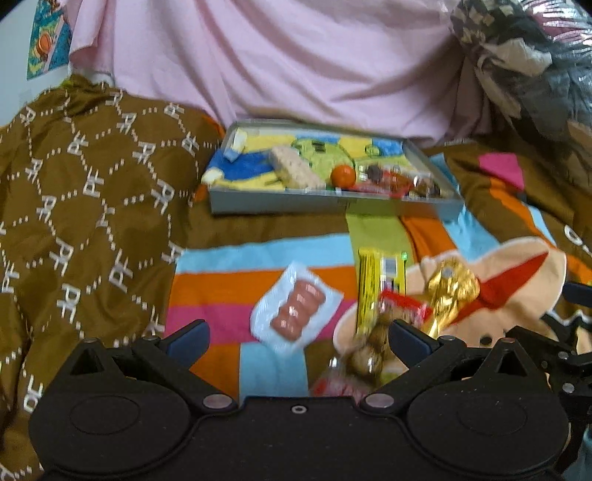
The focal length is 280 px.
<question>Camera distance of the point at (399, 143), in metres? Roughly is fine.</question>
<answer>It's about 0.52 m away.</answer>
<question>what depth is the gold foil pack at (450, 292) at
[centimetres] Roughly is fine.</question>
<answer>Close to 28 cm.</answer>
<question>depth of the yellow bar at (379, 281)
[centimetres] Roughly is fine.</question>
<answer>Looks like 29 cm.</answer>
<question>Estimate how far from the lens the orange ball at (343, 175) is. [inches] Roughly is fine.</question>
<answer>14 in, roughly.</answer>
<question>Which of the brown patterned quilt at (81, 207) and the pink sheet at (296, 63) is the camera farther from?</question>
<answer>The pink sheet is farther.</answer>
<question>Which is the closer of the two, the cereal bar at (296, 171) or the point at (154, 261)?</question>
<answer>It looks like the point at (154, 261) is nearer.</answer>
